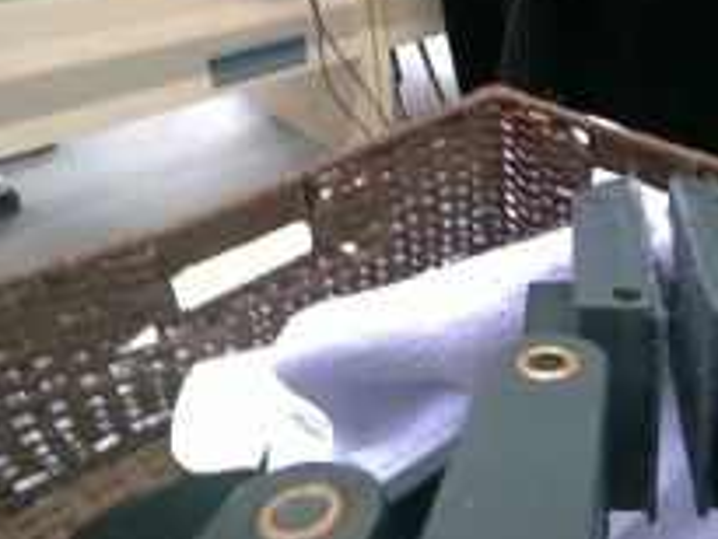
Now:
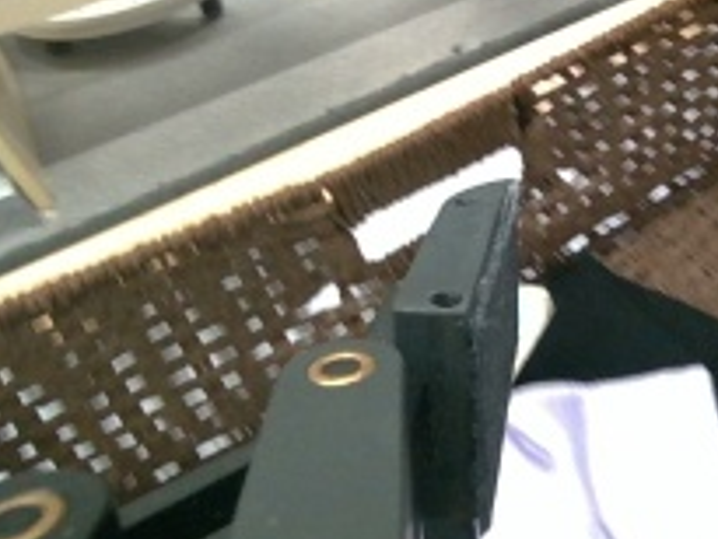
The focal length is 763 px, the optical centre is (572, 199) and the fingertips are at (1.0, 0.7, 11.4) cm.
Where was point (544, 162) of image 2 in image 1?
[329, 236]
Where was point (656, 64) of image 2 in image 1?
[414, 166]
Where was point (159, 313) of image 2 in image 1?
[2, 339]
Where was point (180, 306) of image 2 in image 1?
[21, 334]
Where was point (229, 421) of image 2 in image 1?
[49, 449]
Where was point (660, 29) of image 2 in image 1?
[414, 140]
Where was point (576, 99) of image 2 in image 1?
[352, 188]
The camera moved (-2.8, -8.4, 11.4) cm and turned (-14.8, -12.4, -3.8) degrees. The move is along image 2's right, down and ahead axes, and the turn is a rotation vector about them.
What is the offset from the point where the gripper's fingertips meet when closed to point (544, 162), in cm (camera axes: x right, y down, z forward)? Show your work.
In image 1: (329, 236)
Lens distortion: small
Corrected for the turn = (329, 236) rotated by (14.8, 12.4, 3.8) degrees = (504, 28)
Disparity in y = 28 − 162 = -134 px
Pixels from centre = 28 − 199 = -171 px
Depth = (focal length × move down − pixels from centre × move ahead) / disparity = (763 × (-8.4) − (-171) × 11.4) / (-134) = (-6409.2 − (-1949.4)) / (-134) = -4459.8 / (-134) = 33.3 cm
Right of the camera = (x − centre x) × depth / focal length = (544 − 572) × 33.3 / 763 = -1.2 cm
Down from the camera = (y − centre y) × depth / focal length = (162 − 199) × 33.3 / 763 = -1.6 cm
Offset = (right, down, depth) − fingertips = (-1.2, -1.6, 33.3) − (1.0, 0.7, 11.4) = (-2.2, -2.3, 21.9) cm
Between the fingers? no
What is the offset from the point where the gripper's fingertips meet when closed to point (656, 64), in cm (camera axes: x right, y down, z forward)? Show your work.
In image 1: (414, 166)
Lens distortion: small
Corrected for the turn = (414, 166) rotated by (14.8, 12.4, 3.8) degrees = (588, -41)
Disparity in y = -41 − 64 = -105 px
Pixels from centre = -41 − 199 = -240 px
Depth = (focal length × move down − pixels from centre × move ahead) / disparity = (763 × (-8.4) − (-240) × 11.4) / (-105) = (-6409.2 − (-2736)) / (-105) = -3673.2 / (-105) = 35.0 cm
Right of the camera = (x − centre x) × depth / focal length = (656 − 572) × 35.0 / 763 = 3.9 cm
Down from the camera = (y − centre y) × depth / focal length = (64 − 199) × 35.0 / 763 = -6.2 cm
Offset = (right, down, depth) − fingertips = (3.9, -6.2, 35.0) − (1.0, 0.7, 11.4) = (2.9, -6.9, 23.6) cm
Between the fingers? no
